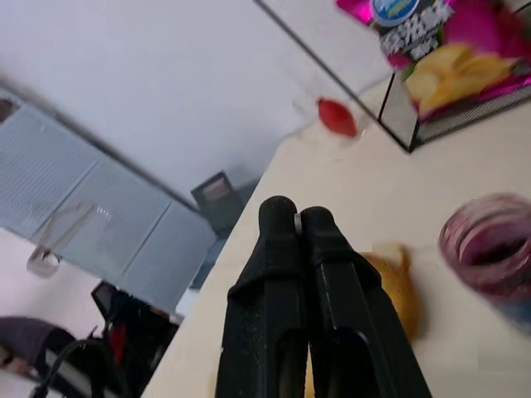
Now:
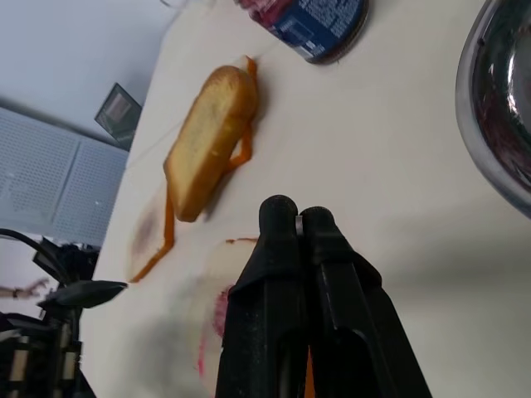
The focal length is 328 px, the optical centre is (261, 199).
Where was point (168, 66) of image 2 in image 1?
[283, 182]
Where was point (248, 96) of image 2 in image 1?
[409, 316]
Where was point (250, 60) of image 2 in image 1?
[402, 255]
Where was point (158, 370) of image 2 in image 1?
out of view
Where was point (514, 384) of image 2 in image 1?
out of view
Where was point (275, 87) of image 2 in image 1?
[438, 309]
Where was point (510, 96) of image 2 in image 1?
out of view
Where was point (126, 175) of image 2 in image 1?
[215, 273]
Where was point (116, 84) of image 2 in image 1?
[222, 172]
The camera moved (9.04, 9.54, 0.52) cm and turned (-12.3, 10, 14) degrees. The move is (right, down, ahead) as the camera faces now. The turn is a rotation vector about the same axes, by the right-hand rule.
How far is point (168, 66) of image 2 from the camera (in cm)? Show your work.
Match in image 1: (283, 182)
Lens distortion: small
With the camera's turn undone = (283, 182) rotated by (12.3, -10, -14) degrees = (212, 112)
Parallax in y = 112 − 66 = 46 px
Pixels from centre = 112 − 199 = -87 px
Depth = (focal length × move down − pixels from centre × move ahead) / parallax = (328 × 9.54 − (-87) × 0.52) / 46 = (3129.12 − (-45.24)) / 46 = 3174.36 / 46 = 69.0 cm
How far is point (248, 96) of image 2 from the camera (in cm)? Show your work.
Match in image 1: (409, 316)
Lens distortion: small
With the camera's turn undone = (409, 316) rotated by (12.3, -10, -14) degrees = (354, 209)
Parallax in y = 209 − 96 = 113 px
Pixels from centre = 209 − 199 = 10 px
Depth = (focal length × move down − pixels from centre × move ahead) / parallax = (328 × 9.54 − 10 × 0.52) / 113 = (3129.12 − 5.2) / 113 = 3123.92 / 113 = 27.6 cm
